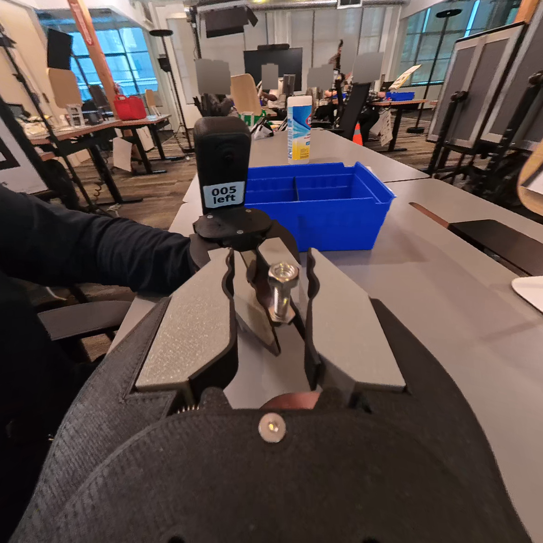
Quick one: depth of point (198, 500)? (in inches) 1.6 inches
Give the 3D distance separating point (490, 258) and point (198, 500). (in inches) 19.9 inches
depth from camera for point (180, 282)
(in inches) 12.9 inches
